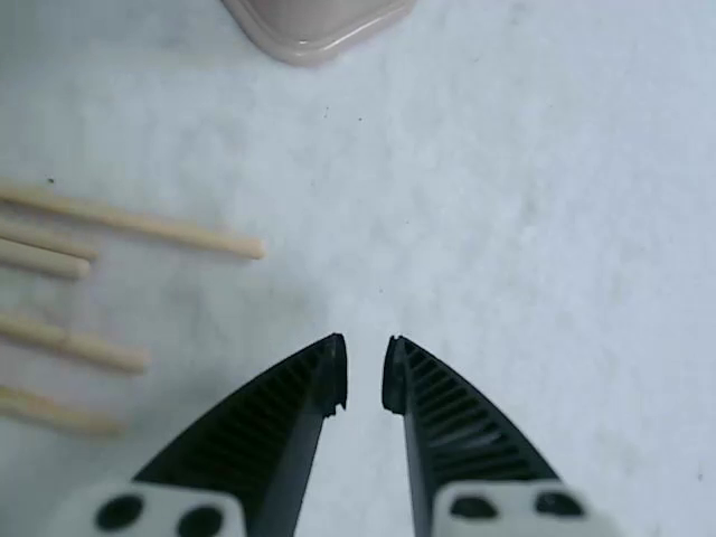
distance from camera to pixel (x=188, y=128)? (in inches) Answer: 7 in.
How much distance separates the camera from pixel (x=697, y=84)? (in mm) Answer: 254 mm.
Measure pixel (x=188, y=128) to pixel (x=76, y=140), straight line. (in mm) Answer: 36 mm.
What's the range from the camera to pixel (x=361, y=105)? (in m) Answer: 0.20 m.
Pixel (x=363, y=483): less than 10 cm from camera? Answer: No.
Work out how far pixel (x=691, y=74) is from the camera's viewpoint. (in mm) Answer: 254 mm.
